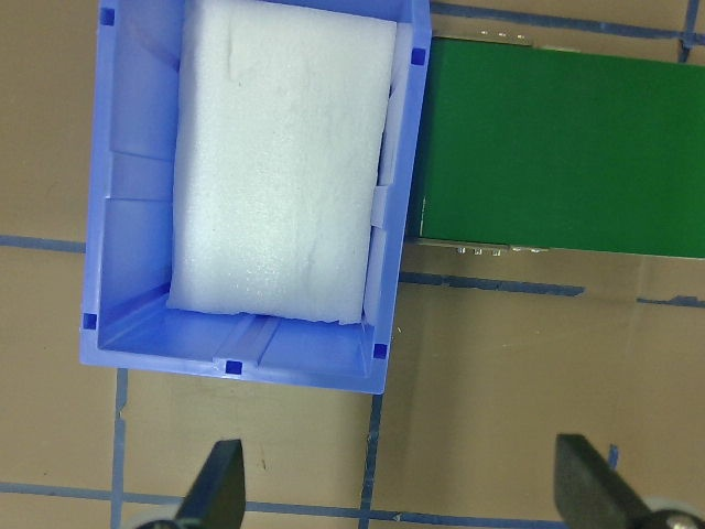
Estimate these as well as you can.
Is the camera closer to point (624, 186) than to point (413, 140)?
no

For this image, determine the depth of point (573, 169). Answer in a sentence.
Seen from the camera, point (573, 169) lies at a depth of 39.3 cm.

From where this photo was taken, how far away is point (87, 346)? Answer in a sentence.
From the look of it, point (87, 346) is 33.0 cm from the camera.

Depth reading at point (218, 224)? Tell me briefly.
Along the camera's viewing axis, point (218, 224) is 42.8 cm out.

